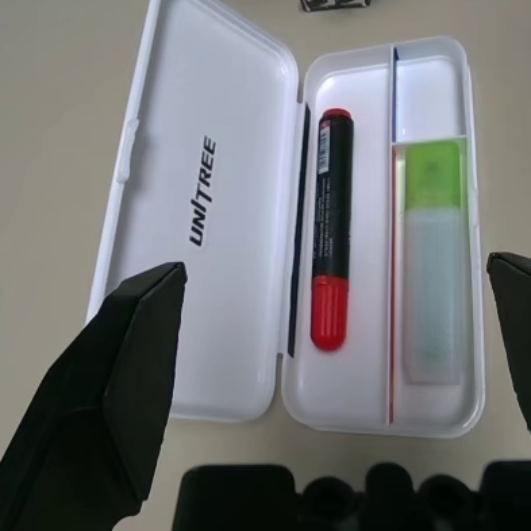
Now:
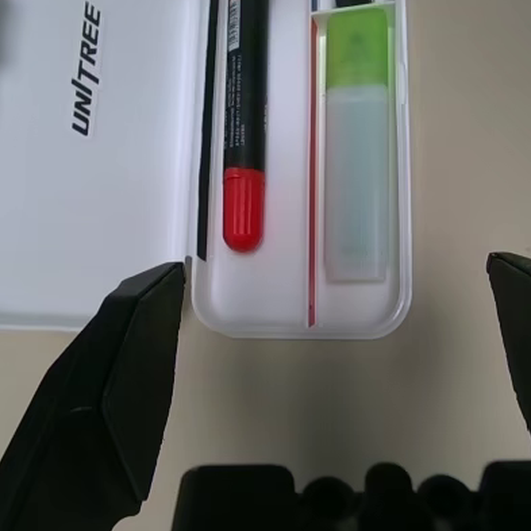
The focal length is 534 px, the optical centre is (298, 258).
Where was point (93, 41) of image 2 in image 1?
[209, 167]
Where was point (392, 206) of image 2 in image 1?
[465, 315]
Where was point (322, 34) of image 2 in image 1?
[400, 159]
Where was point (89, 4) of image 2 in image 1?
[207, 137]
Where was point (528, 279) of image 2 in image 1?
on the gripper
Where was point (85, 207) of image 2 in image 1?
[197, 309]
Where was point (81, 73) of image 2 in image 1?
[199, 194]
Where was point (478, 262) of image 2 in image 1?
out of view
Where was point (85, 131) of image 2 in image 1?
[199, 243]
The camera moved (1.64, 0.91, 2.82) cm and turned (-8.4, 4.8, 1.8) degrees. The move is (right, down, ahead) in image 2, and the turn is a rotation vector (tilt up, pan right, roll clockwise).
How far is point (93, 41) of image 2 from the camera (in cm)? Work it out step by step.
Same point in image 1: (209, 167)
Lens distortion: small
Corrected for the turn = (209, 167) rotated by (8.4, -4.8, -1.8) degrees = (154, 85)
Disparity in x = 154 − 93 = 61 px
Pixels from centre = 154 − 298 = -144 px
Depth = (focal length × move right − pixels from centre × move ahead) ÷ disparity = (534 × 1.64 − (-144) × 2.82) ÷ 61 = (875.76 − (-406.08)) ÷ 61 = 1281.84 ÷ 61 = 21.0 cm
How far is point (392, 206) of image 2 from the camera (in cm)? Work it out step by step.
Same point in image 1: (465, 315)
Lens distortion: small
Corrected for the turn = (465, 315) rotated by (8.4, -4.8, -1.8) degrees = (417, 232)
Disparity in y = 232 − 206 = 26 px
Pixels from centre = 232 − 258 = -26 px
Depth = (focal length × move down − pixels from centre × move ahead) ÷ disparity = (534 × 0.91 − (-26) × 2.82) ÷ 26 = (485.94 − (-73.32)) ÷ 26 = 559.26 ÷ 26 = 21.5 cm
